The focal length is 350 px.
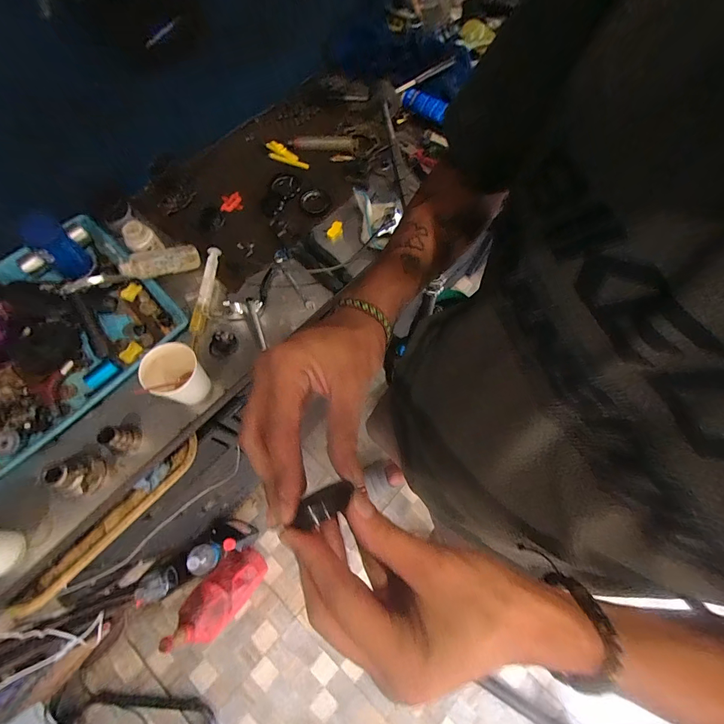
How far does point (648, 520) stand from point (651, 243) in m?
0.141

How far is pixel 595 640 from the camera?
0.197 metres

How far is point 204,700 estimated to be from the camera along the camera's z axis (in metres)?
1.108

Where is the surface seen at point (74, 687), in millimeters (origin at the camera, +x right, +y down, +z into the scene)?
(-883, 998, 1087)

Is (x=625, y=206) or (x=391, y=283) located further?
(x=391, y=283)

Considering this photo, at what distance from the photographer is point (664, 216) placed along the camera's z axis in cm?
15.4

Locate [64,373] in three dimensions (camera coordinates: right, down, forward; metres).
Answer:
(-0.438, 0.017, 0.521)

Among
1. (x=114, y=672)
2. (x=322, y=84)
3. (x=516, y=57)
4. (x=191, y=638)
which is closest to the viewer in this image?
(x=516, y=57)

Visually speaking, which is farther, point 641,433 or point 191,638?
point 191,638

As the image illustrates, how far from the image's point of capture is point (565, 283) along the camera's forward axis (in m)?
0.191

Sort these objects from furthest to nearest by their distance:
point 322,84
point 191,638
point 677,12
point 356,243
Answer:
1. point 191,638
2. point 322,84
3. point 356,243
4. point 677,12

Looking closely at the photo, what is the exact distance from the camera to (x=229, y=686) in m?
1.122

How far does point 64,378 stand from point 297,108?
26.51 inches

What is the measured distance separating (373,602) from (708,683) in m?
0.212

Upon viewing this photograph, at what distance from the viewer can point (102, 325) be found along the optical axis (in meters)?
0.549

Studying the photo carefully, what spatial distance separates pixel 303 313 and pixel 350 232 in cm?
19.2

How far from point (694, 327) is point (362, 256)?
52.9 cm

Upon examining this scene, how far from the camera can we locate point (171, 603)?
1.218 metres

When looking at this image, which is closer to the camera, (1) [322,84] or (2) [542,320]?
(2) [542,320]

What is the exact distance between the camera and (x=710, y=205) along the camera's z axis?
0.140 m

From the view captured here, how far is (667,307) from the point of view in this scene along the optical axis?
0.154 metres

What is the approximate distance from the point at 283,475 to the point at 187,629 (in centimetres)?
100.6

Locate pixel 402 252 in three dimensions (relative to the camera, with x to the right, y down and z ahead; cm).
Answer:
(3.6, -9.7, 31.1)
